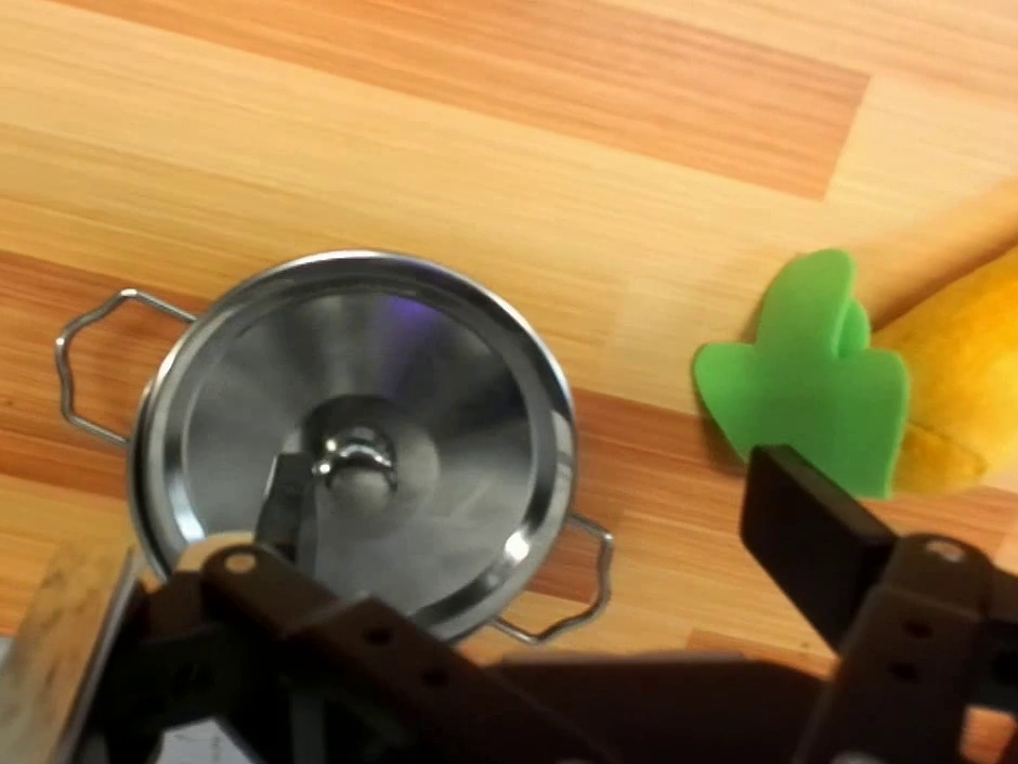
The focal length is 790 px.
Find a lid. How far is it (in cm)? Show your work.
Position in the image: (357, 361)
Edges: (150, 386), (571, 479)
Span in the image = sqrt((571 - 150)^2 + (479 - 386)^2) = 431 px
Actual span ≈ 10.0 cm
Depth = focal length * actual span / span in the image = 790 * 10.0 / 431 = 18.3 cm
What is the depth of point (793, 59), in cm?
18.8
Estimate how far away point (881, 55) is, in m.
0.188
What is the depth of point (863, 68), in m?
0.189
